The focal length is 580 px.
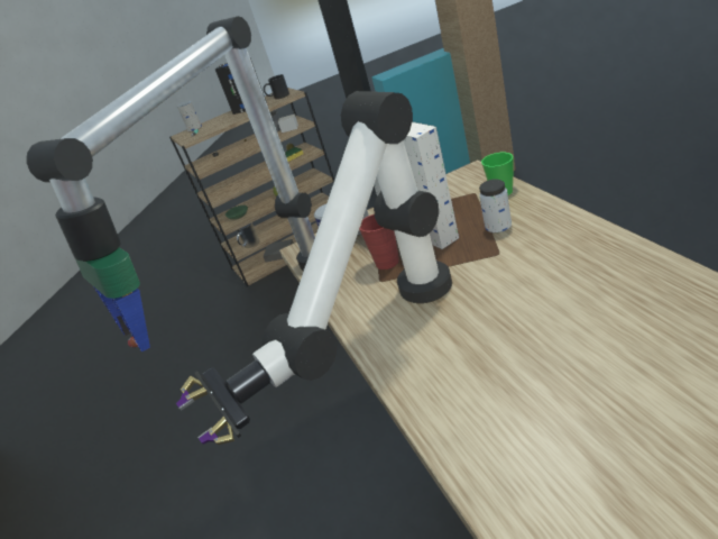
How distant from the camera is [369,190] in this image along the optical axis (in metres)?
0.98

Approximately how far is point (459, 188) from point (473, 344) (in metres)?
0.62

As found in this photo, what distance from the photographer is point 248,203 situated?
286.0cm

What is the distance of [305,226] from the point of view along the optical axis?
134.8 cm

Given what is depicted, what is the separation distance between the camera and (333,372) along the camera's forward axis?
7.002ft

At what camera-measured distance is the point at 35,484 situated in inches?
81.62

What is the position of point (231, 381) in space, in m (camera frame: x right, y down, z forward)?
(-0.201, 0.176, 0.910)

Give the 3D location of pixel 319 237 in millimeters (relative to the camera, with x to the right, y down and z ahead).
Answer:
(-66, -53, 961)

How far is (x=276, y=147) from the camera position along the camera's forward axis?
1.24m

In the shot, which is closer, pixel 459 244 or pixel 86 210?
pixel 86 210

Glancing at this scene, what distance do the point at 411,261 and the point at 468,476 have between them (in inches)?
17.84

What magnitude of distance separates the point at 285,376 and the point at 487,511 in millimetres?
363

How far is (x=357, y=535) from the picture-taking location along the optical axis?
1568mm

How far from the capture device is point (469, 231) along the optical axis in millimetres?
1349

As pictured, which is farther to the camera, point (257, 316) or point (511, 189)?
point (257, 316)

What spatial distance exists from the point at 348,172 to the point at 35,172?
18.21 inches

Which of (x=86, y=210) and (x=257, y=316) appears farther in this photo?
(x=257, y=316)
